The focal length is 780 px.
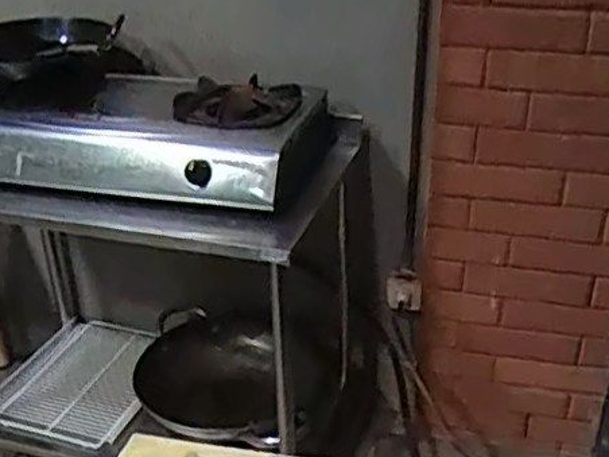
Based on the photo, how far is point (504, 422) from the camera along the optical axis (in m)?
1.55

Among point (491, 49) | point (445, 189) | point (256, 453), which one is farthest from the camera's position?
point (445, 189)

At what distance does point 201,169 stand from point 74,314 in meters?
0.80

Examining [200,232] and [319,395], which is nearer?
[200,232]

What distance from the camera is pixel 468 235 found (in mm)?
1434

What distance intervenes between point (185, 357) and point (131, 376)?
0.450 ft

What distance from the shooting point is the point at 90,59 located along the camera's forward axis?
157.9 centimetres

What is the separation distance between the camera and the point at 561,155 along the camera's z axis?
129.5cm

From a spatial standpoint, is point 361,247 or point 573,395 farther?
point 361,247

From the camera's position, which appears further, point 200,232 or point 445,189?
point 445,189

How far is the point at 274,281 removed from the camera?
3.869 ft

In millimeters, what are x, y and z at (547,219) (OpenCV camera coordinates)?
(429, -17, 1368)

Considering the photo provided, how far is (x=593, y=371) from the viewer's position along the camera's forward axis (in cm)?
144.7

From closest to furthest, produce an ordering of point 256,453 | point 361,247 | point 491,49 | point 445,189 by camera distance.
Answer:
point 256,453, point 491,49, point 445,189, point 361,247

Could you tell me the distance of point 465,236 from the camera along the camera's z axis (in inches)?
56.57

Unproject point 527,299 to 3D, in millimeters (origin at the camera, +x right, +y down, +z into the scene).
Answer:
(417, 133, 1447)

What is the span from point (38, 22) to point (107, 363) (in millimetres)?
782

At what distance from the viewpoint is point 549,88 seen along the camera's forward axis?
1.28m

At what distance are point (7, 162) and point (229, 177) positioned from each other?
0.38 metres

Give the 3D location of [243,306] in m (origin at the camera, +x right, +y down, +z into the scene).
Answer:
(-0.135, 0.173, 1.710)

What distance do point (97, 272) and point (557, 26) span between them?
3.844ft

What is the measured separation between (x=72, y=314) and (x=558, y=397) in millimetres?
1134

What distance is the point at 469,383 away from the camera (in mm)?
1571
